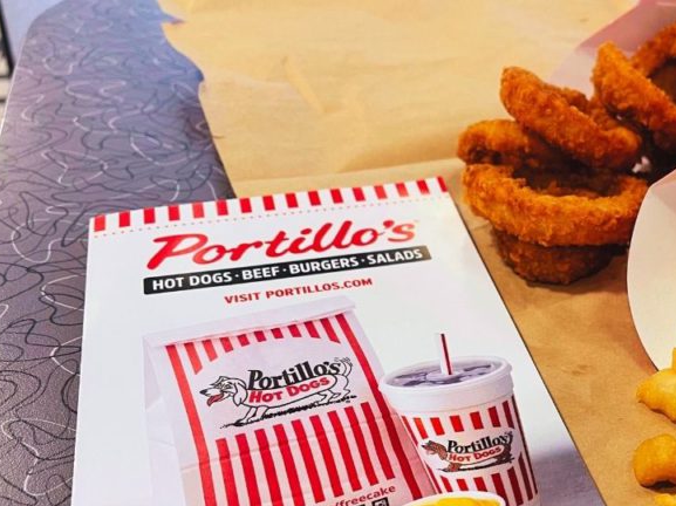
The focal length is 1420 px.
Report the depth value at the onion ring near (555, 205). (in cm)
49.2
